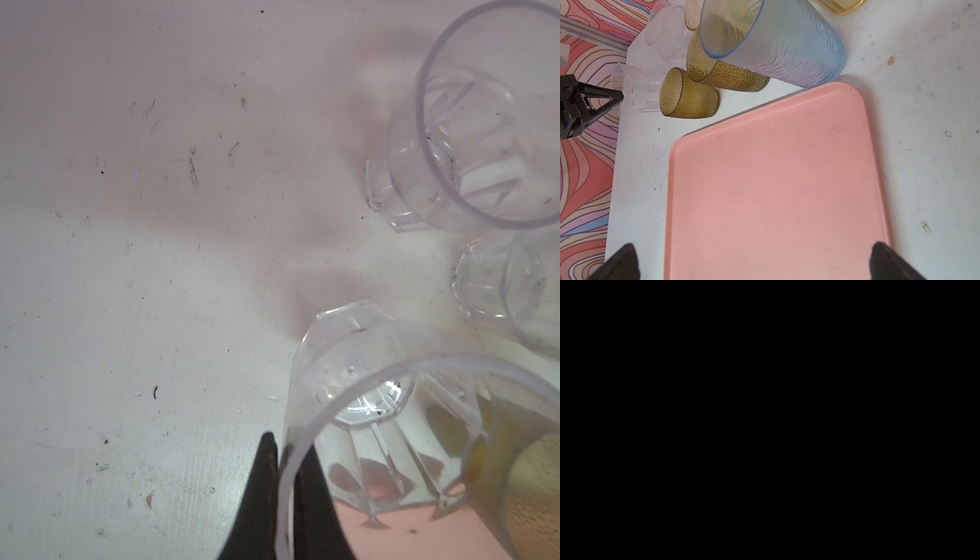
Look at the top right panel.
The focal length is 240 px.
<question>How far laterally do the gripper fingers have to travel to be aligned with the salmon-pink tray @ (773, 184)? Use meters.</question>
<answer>0.025 m to the right</answer>
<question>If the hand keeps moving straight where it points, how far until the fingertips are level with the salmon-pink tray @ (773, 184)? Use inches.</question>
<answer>About 7.0 in</answer>
